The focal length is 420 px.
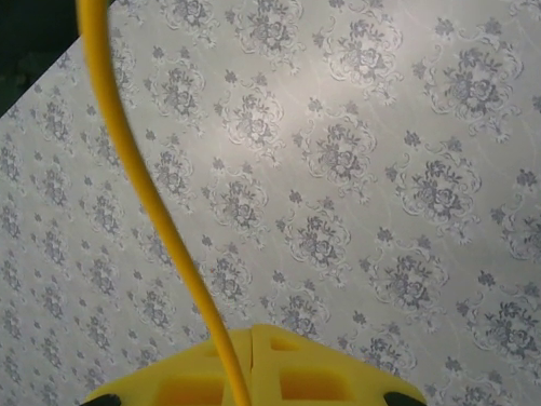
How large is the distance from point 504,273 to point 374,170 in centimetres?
13.1

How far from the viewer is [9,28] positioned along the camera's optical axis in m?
2.727

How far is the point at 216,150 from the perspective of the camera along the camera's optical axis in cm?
42.2

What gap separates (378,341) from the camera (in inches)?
15.99

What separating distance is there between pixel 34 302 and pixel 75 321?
8.3 cm

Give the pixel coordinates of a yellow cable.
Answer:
[132, 164]

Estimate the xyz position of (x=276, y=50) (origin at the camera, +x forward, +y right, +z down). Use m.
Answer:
(0.373, 0.006, -0.137)

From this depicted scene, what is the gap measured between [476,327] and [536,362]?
49 mm

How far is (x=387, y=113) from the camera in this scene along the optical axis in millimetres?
352

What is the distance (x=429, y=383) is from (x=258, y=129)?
0.925ft

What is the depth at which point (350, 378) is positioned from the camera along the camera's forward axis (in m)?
0.070

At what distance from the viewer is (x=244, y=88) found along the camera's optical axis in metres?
0.394

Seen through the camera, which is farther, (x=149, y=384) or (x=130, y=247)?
(x=130, y=247)

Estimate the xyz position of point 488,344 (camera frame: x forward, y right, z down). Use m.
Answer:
(0.368, 0.183, 0.119)

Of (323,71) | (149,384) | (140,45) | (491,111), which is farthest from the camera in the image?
(140,45)

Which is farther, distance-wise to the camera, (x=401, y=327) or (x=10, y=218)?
(x=10, y=218)

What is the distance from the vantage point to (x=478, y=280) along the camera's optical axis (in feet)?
1.172

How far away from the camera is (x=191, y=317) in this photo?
48.8 cm
